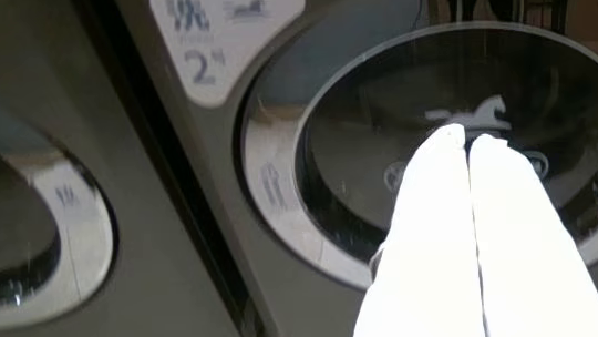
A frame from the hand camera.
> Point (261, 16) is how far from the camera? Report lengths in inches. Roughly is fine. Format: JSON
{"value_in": 29}
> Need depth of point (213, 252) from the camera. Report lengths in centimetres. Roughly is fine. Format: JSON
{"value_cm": 114}
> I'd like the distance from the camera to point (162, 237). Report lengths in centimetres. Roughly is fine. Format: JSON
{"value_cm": 103}
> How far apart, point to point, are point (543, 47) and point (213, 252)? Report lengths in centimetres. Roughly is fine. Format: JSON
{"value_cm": 62}
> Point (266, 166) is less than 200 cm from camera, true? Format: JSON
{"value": true}
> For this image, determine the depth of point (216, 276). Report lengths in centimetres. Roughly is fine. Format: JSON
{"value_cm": 116}
